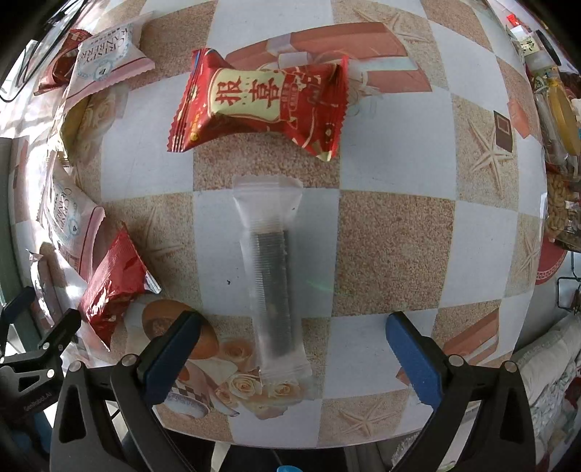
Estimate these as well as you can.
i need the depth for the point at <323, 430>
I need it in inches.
5.6 inches
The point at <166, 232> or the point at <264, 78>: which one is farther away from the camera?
the point at <166, 232>
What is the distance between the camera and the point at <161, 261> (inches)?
4.1 inches
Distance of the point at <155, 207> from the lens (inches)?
3.8 inches
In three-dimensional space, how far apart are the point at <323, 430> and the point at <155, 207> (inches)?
8.1 inches
